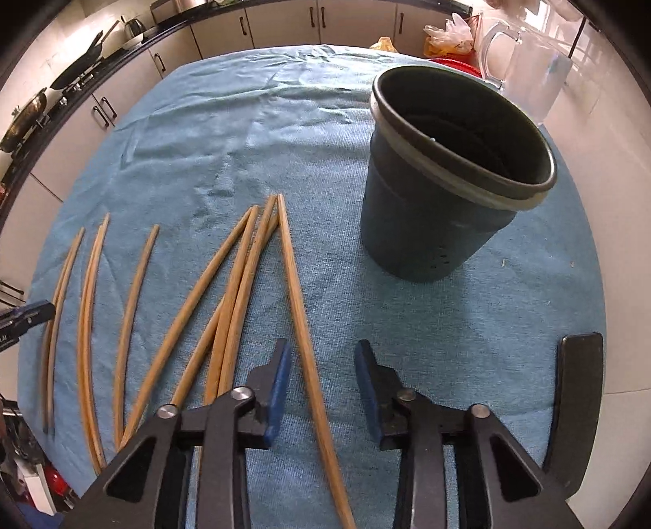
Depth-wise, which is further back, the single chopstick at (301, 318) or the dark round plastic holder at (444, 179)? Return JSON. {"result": "single chopstick"}
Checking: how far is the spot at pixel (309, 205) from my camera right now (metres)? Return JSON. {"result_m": 0.168}
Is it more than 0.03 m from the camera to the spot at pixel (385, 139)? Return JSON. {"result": true}
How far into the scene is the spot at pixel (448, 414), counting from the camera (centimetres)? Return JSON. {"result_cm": 6.8}
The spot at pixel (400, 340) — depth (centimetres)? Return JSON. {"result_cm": 13.6}
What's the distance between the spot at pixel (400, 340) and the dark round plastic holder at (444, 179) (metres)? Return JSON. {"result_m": 0.096}
